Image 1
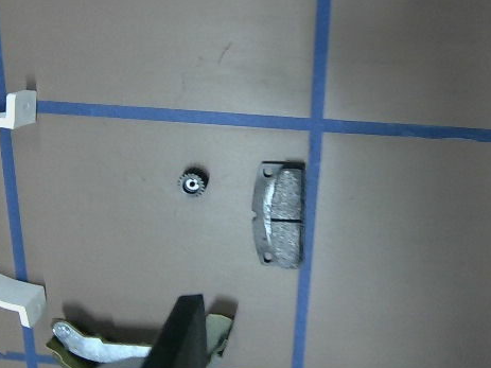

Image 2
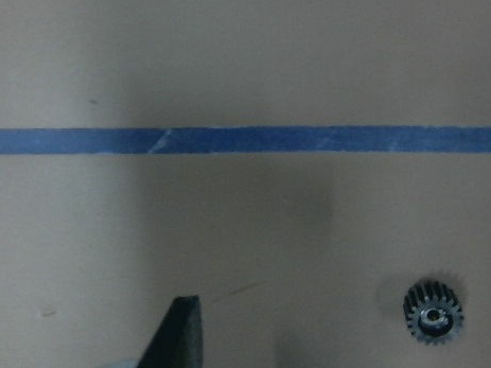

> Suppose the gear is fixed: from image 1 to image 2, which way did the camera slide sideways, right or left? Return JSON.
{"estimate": "left"}
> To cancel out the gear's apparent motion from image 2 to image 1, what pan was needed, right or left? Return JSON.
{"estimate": "left"}
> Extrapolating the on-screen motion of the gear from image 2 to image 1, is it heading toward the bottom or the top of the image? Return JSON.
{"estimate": "the top"}
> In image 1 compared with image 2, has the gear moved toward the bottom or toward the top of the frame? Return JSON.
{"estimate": "toward the top"}
